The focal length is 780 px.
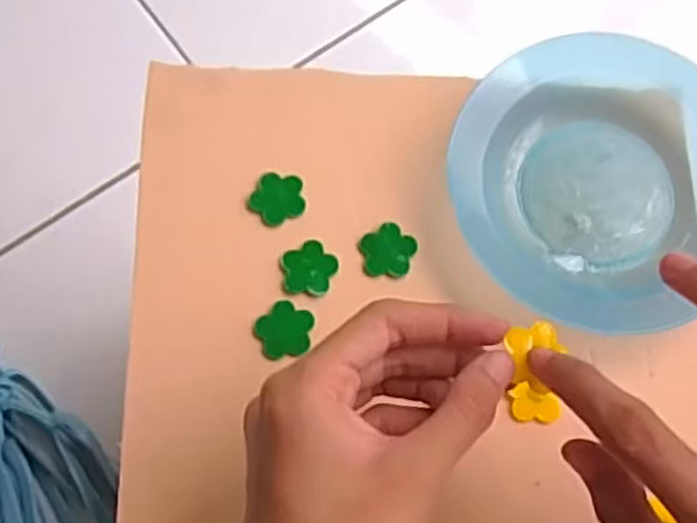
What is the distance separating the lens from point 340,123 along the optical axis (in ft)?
1.129

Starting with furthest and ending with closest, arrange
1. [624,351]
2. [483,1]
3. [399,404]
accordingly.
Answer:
[483,1] > [624,351] > [399,404]

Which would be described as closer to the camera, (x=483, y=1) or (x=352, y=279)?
(x=352, y=279)

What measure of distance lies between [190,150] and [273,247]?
5.6cm

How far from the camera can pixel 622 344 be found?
12.47 inches

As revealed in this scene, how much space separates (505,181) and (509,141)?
0.018 metres

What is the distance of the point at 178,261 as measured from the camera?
33.2cm

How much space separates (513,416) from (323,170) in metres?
0.130

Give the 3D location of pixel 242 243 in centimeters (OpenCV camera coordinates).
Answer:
(-4.4, -0.8, 33.5)

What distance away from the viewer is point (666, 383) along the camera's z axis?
12.33 inches

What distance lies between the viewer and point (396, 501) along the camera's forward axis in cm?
22.6

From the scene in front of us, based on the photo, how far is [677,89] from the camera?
33.2cm

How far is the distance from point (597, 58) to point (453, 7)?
0.435 metres

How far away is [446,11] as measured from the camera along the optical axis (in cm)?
74.5

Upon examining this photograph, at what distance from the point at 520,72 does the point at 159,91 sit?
0.158 meters

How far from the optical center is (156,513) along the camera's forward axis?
304 millimetres

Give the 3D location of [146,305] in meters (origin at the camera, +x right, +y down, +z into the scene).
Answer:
(-0.082, 0.018, 0.328)

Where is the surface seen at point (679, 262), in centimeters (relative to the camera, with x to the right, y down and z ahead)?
(9.6, 0.0, 22.2)

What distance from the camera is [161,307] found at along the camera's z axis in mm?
327

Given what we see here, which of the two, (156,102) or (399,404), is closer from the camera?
(399,404)

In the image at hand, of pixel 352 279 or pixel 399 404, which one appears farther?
pixel 352 279

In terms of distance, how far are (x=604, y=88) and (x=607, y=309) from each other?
0.098 m

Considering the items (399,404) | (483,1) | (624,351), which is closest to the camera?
(399,404)
